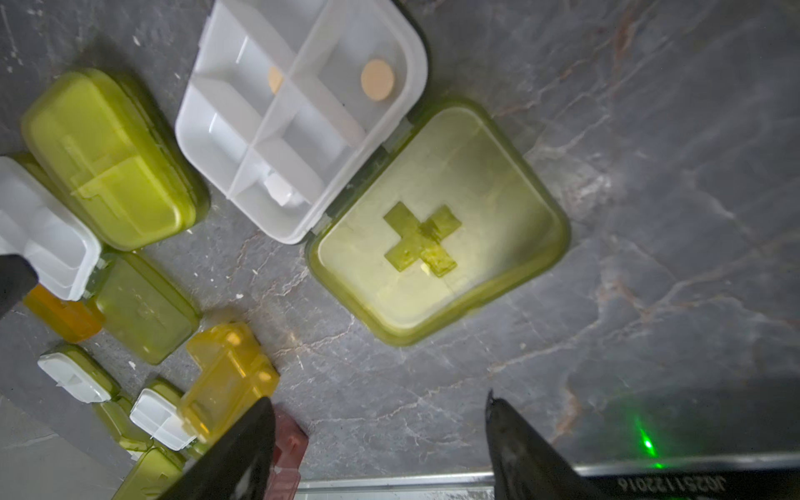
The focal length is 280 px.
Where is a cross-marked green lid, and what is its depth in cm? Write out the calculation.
Pixel: (454, 228)
Endpoints: (346, 306), (524, 160)
Apparent span = √((524 − 346)² + (306 − 160)²) = 230 px
True span ≈ 10.8 cm
Distance from the camera = focal length × true span ÷ apparent span = 280 × 10.8 ÷ 230 = 13.1 cm
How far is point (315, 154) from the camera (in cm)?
11.0
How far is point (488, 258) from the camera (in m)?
0.122
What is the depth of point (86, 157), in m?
0.132
